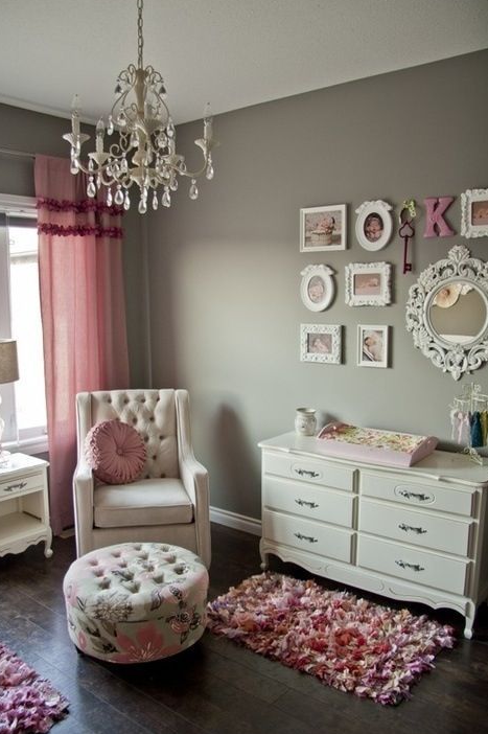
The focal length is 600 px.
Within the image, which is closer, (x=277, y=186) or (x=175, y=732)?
(x=175, y=732)

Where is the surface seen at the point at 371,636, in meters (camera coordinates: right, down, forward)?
(0.56, 1.19, 2.66)

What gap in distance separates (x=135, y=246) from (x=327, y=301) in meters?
1.66

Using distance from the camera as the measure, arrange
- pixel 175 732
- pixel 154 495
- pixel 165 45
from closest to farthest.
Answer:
pixel 175 732 → pixel 165 45 → pixel 154 495

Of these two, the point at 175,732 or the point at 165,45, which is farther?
the point at 165,45

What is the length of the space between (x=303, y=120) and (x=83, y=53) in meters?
1.29

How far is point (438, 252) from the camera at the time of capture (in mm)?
3086

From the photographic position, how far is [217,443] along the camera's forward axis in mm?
4138

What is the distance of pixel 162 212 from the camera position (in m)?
4.32

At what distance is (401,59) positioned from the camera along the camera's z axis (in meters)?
2.97

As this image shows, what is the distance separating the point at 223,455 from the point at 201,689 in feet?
6.11

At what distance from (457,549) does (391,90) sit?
2317 millimetres

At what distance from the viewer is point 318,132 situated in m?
3.46

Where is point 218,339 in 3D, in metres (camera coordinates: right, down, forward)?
(-0.17, -0.19, 4.07)

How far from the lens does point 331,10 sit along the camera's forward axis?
245 cm

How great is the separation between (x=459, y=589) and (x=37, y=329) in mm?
2886

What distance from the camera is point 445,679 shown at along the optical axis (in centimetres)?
245

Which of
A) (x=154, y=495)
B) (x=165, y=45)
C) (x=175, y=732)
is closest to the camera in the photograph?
(x=175, y=732)

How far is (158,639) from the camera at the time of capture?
2413 millimetres

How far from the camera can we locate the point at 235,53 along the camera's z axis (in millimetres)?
2874

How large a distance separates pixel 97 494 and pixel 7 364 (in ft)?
2.91

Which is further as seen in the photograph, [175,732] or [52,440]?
[52,440]

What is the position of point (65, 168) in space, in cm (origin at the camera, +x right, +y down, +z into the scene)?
(-113, -125, 380)
